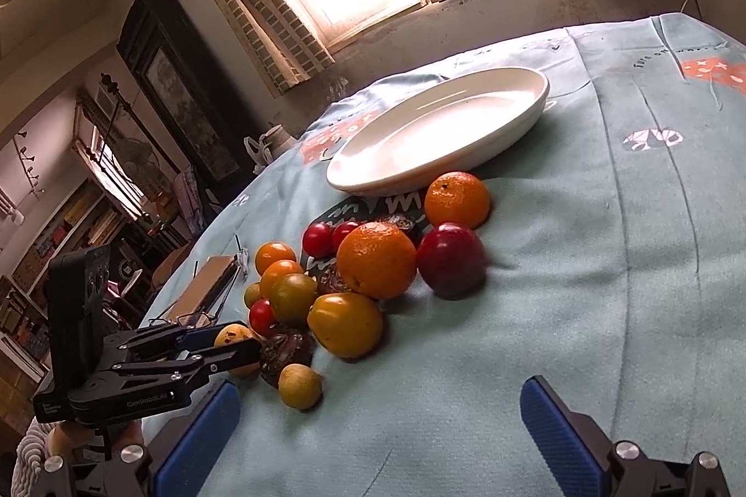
| breadth of the red fruit located at (451, 256) (centimeters) | 4 |
| object width the biggest orange located at (375, 259) (centimeters) | 5 |
| depth at the biggest orange located at (375, 259) (centimeters) | 18 |
